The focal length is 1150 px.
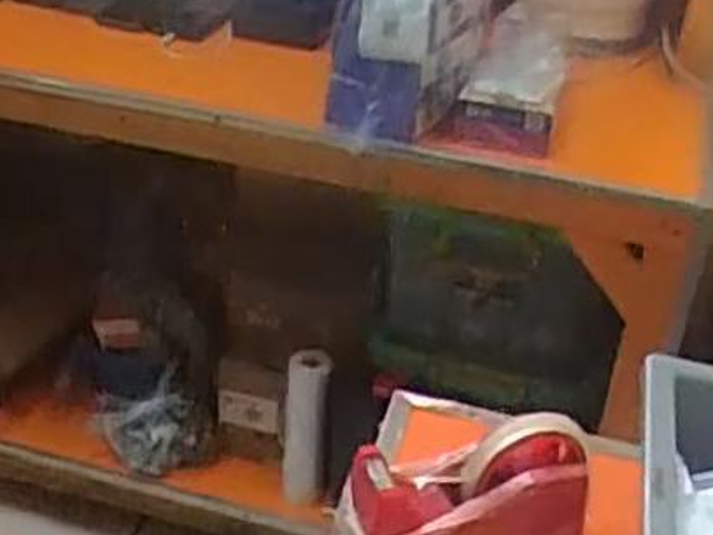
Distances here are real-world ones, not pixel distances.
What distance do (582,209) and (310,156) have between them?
351 mm

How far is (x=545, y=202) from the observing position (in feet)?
4.825

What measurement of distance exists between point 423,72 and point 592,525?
669 millimetres

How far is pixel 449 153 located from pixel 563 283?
288 millimetres

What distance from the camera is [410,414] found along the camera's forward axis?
94.9 cm

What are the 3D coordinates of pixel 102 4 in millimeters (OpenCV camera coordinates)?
(-409, -423, 1833)

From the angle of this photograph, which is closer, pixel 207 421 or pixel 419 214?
pixel 419 214

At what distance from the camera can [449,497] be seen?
0.754 metres

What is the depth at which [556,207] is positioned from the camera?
1478mm

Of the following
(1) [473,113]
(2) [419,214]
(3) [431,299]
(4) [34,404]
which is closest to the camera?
(1) [473,113]

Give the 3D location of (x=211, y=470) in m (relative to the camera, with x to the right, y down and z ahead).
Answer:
(-0.240, 0.335, 1.893)

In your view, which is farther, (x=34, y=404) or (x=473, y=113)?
(x=34, y=404)

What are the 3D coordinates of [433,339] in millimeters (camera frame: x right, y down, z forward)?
(117, 109, 1754)

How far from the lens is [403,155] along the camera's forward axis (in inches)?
56.10

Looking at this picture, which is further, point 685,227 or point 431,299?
point 431,299

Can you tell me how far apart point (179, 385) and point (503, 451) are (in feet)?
3.870

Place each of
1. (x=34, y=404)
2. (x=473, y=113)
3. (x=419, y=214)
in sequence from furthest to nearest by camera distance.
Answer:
(x=34, y=404) → (x=419, y=214) → (x=473, y=113)

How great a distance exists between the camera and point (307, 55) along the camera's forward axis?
159.2cm

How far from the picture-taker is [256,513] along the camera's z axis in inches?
74.90

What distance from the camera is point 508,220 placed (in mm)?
1496

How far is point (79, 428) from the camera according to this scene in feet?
6.127

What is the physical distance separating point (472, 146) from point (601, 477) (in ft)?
1.976

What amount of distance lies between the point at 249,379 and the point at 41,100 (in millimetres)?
584
